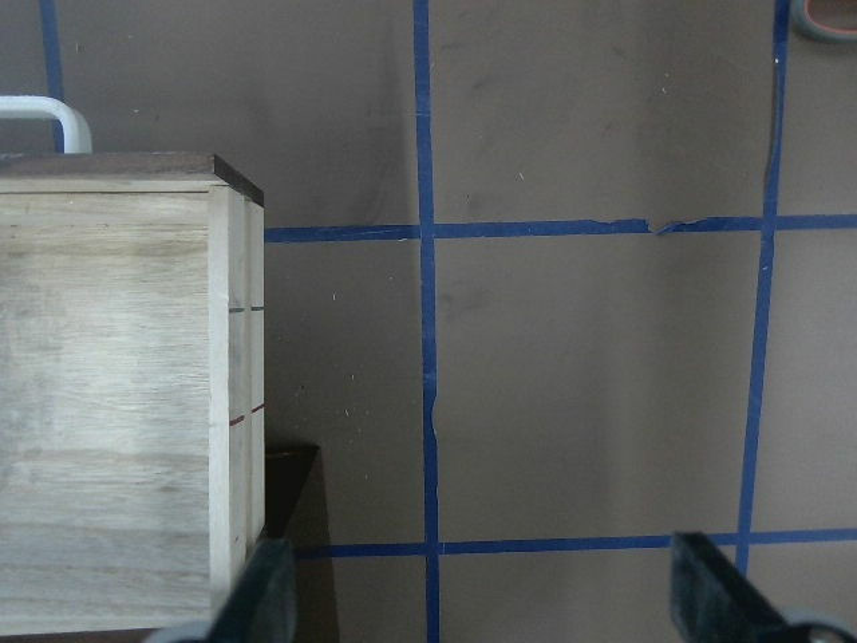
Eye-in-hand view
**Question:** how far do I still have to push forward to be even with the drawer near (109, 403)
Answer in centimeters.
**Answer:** 16.7 cm

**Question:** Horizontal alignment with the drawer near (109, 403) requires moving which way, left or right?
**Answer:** left

